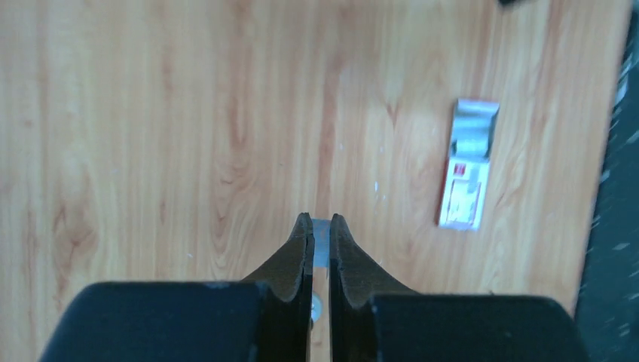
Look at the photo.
**Question:** Does the box stretch wider than 0.7 in? (yes/no)
**Answer:** yes

**Question:** How long is it, the box?
**Answer:** 4.9 in

**Question:** Could you estimate how far the box is from the camera?
**Answer:** 12.0 in

